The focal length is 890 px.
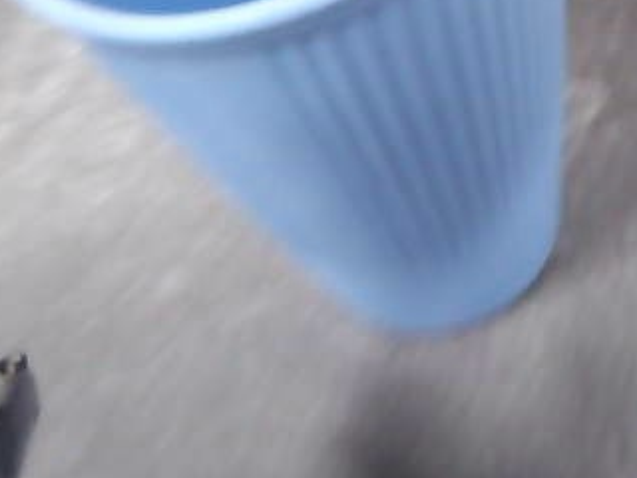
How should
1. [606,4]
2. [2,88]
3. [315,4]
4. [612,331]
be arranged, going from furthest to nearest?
[2,88]
[606,4]
[612,331]
[315,4]

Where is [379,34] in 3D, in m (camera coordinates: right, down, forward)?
(0.007, -0.025, 0.107)

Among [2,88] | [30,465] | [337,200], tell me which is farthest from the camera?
[2,88]

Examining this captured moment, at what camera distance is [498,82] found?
0.127 m

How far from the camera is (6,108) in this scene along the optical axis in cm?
28.3

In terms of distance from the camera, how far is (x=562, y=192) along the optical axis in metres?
0.204

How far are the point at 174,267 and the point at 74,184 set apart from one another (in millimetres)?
48

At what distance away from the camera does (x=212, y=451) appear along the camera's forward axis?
196 millimetres

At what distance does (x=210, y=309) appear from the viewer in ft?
0.710

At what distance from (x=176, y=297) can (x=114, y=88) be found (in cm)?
8.3

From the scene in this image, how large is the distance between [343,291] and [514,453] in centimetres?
4.6

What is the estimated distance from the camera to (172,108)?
0.123m

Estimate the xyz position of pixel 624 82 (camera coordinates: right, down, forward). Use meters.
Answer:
(0.074, -0.038, 0.215)

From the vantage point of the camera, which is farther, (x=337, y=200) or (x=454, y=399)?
(x=454, y=399)

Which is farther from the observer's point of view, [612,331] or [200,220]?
[200,220]

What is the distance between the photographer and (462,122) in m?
0.129

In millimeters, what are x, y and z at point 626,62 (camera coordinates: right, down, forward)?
(76, -44, 218)

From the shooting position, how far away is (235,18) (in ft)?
0.341

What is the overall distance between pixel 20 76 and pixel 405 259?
17.9cm

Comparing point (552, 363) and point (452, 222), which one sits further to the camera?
point (552, 363)

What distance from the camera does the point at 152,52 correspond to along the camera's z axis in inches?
4.34
